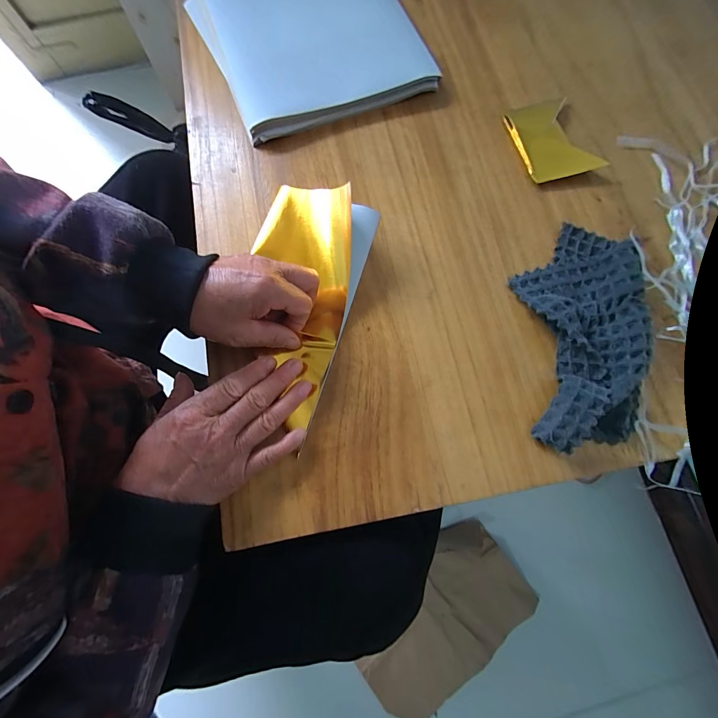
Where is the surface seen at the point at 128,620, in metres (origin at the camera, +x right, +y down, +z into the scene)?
(-0.136, 0.154, 0.201)

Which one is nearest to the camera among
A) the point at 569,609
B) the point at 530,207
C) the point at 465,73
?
the point at 530,207

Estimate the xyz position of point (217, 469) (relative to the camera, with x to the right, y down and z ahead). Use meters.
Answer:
(-0.103, 0.081, 0.250)

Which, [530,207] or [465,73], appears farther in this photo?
[465,73]

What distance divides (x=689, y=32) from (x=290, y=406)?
630 mm

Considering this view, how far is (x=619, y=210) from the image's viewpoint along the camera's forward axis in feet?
1.14

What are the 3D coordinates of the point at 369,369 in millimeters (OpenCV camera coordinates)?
(9, 10, 304)

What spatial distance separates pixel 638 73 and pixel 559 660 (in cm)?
91.0

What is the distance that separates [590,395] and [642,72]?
0.40m

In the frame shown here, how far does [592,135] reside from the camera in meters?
0.37

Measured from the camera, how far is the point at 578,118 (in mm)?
373

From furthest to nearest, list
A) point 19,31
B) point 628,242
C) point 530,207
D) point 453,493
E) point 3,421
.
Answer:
1. point 19,31
2. point 530,207
3. point 628,242
4. point 453,493
5. point 3,421

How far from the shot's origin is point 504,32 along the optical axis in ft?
1.33

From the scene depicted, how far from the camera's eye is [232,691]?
710 mm

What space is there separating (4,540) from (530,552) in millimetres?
777

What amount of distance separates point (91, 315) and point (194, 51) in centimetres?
34.3

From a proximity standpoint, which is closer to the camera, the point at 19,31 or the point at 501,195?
the point at 501,195

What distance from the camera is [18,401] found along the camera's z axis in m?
0.18

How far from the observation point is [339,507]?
277 mm

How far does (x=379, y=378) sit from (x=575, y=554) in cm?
65.3

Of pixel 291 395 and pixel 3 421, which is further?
pixel 291 395

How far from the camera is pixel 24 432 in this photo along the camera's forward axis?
178mm

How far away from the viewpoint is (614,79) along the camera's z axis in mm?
390
